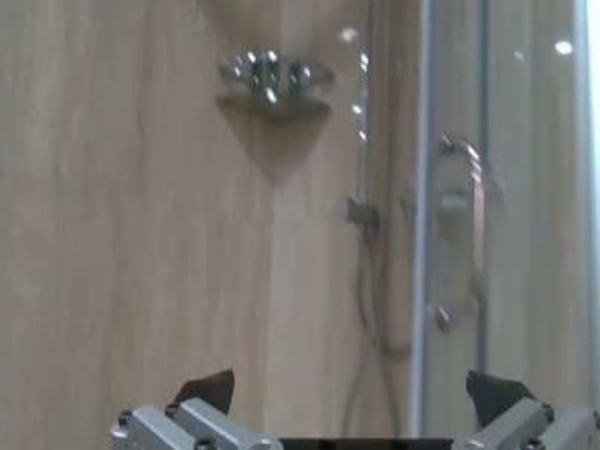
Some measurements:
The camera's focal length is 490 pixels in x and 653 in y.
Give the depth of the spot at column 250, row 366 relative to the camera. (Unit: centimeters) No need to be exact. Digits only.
131
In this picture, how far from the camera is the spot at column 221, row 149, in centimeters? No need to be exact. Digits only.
130
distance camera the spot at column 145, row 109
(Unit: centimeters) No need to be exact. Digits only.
116
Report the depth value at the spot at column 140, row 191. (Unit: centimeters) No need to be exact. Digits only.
115
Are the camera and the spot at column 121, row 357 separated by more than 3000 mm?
Nope
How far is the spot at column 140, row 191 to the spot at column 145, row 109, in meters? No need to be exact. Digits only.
0.15
